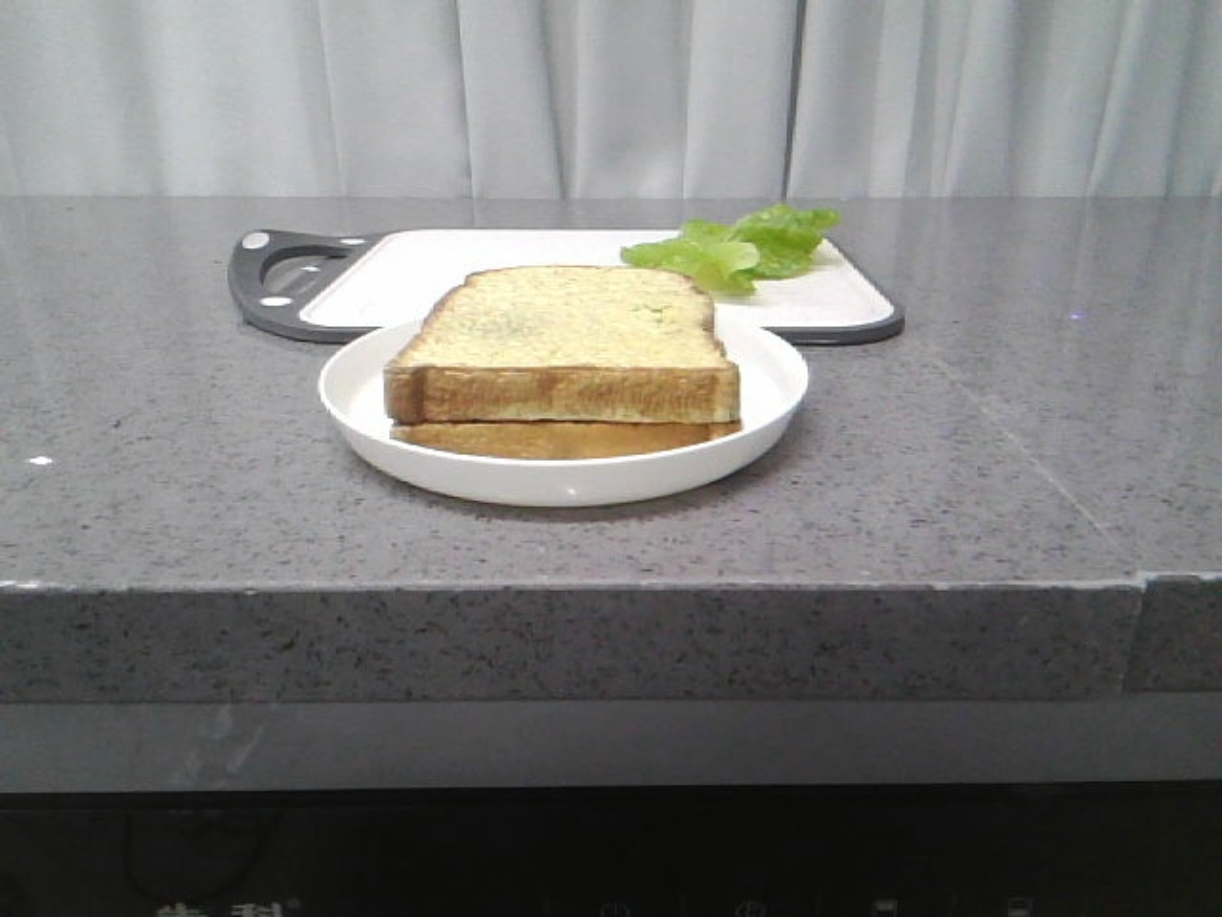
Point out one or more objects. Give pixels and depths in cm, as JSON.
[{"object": "green lettuce leaf", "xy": [776, 239], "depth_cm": 54.7}, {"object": "white round plate", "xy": [352, 369], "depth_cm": 37.7}, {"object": "white grey curtain", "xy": [102, 100], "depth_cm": 81.9}]
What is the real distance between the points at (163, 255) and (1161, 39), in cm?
90.3
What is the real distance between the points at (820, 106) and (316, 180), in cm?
45.1
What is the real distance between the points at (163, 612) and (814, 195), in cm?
71.3
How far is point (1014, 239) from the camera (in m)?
0.891
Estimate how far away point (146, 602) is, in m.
0.260
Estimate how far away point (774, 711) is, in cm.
30.0
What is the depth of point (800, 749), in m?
0.307
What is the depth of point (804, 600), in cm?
26.0
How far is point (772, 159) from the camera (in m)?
0.830
